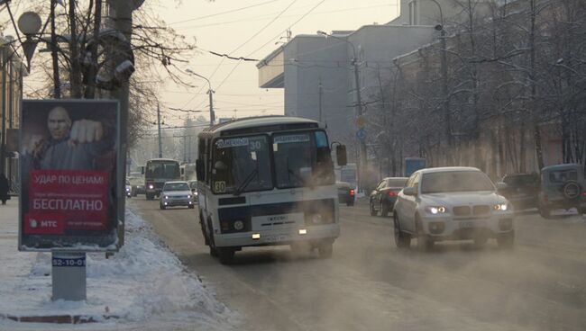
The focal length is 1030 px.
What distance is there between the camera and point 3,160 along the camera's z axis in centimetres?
6241

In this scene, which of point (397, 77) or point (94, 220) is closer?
point (94, 220)

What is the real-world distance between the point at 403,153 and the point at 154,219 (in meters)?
35.5

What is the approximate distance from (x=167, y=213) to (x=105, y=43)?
114 feet

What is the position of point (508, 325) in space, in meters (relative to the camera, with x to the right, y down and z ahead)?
(2.15, 1.59, 10.24)

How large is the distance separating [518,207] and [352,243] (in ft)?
56.4

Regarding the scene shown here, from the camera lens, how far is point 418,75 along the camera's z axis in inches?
2628

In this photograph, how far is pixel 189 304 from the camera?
465 inches

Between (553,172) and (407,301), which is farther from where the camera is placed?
(553,172)

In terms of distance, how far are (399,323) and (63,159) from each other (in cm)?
412

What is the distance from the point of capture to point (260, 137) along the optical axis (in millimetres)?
20062

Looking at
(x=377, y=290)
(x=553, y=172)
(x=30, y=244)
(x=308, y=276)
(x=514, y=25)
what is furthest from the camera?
(x=514, y=25)

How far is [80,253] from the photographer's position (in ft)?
38.3

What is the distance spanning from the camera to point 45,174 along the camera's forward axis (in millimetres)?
11477

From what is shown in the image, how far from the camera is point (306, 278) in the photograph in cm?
1620

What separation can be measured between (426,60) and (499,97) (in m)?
12.1

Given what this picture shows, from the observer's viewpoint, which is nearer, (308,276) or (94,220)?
(94,220)

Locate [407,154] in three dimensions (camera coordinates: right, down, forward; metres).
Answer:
(8.45, -0.83, 75.56)

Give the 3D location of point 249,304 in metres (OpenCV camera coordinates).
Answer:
(-0.55, 1.77, 13.05)

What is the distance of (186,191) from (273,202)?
39944 millimetres

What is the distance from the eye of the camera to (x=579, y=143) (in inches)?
1988

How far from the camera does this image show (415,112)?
209 ft

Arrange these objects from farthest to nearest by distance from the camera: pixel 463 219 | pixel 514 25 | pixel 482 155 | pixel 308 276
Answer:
pixel 482 155
pixel 514 25
pixel 463 219
pixel 308 276
